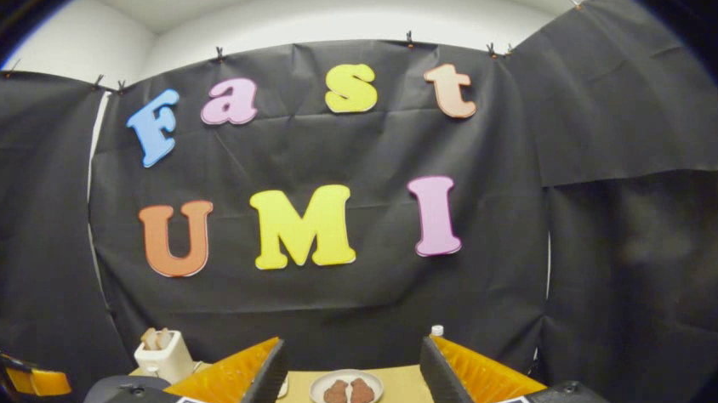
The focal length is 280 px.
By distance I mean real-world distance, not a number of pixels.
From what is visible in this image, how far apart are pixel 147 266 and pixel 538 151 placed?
161.0 centimetres

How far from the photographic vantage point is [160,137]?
0.812 metres

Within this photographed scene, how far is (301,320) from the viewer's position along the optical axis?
0.834 metres

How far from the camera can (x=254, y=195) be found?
902 millimetres

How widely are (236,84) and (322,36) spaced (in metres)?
0.494

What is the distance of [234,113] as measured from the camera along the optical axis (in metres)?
0.909

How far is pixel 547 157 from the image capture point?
0.875m

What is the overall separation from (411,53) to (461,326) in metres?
1.300

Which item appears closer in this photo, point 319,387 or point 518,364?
point 319,387

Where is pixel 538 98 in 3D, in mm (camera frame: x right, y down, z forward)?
(744, -524, 877)

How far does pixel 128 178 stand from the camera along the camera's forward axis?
757 mm

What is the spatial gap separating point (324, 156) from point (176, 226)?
60.7 cm

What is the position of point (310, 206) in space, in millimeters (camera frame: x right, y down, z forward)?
(-163, 16, 915)

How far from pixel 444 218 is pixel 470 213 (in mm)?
101

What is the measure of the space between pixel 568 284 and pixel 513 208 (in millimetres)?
399

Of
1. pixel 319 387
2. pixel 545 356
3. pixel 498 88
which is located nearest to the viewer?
pixel 319 387

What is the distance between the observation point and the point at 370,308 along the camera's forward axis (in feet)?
2.801

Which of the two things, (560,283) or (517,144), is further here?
(517,144)

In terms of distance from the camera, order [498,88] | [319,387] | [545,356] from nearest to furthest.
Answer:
[319,387]
[545,356]
[498,88]

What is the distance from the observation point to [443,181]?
0.933m

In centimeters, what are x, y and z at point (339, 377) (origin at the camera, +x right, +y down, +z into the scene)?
(-5.5, 57.5, 63.3)

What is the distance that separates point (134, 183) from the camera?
76.7 cm

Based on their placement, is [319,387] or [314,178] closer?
[319,387]
